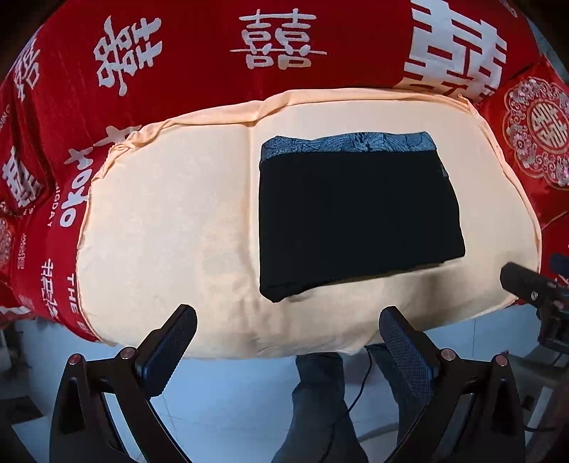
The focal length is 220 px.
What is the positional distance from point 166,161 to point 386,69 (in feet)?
1.773

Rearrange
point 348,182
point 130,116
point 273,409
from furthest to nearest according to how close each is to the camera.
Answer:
point 273,409, point 130,116, point 348,182

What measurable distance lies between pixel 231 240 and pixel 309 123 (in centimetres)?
28.6

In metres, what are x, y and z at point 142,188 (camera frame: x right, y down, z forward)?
(-0.319, -0.115, 0.398)

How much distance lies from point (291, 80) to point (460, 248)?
1.528ft

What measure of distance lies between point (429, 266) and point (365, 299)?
13.1cm

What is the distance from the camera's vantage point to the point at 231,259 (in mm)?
360

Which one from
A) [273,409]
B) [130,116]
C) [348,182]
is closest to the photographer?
[348,182]

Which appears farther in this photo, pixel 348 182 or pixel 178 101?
pixel 178 101

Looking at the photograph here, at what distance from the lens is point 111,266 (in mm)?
355

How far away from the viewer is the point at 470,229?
317mm

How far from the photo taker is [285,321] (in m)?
0.332

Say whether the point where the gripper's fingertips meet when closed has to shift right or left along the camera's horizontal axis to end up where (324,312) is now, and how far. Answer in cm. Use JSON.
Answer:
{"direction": "right", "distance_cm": 5.8}

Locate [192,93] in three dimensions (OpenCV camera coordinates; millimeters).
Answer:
(-219, -343, 391)

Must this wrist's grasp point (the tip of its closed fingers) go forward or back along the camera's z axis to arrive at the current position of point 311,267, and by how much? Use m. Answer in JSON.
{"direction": "forward", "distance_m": 0.179}

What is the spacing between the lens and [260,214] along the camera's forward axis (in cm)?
33.9

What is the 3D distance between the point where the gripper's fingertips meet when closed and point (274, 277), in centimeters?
18.3

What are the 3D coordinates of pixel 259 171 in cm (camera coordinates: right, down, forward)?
(-4.8, -12.0, 36.4)

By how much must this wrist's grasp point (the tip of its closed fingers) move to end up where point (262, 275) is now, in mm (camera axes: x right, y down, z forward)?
(-35, 15, 184)

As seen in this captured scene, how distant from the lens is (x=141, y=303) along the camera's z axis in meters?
0.339

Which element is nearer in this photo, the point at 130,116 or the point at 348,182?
the point at 348,182

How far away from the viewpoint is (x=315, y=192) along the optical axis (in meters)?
0.311

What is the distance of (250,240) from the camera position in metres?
0.370

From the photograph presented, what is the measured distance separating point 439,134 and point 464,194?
6.01 inches

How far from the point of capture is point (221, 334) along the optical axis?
1.091 ft

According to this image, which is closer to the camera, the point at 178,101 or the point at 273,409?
the point at 178,101

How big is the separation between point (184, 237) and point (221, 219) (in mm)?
77
